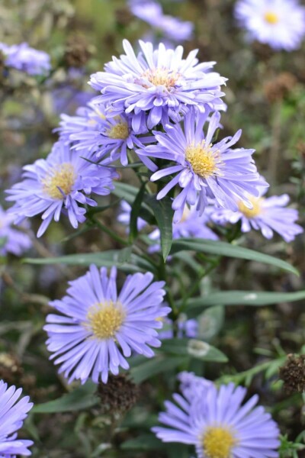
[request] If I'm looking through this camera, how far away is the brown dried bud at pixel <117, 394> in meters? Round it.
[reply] 0.25 m.
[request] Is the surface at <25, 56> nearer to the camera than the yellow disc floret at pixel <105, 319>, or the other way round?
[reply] The yellow disc floret at pixel <105, 319>.
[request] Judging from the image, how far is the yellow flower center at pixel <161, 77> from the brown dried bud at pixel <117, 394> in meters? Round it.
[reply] 0.09 m.
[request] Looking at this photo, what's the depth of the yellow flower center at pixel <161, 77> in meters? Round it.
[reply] 0.23 m.
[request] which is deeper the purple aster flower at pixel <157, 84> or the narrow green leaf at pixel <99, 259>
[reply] The narrow green leaf.
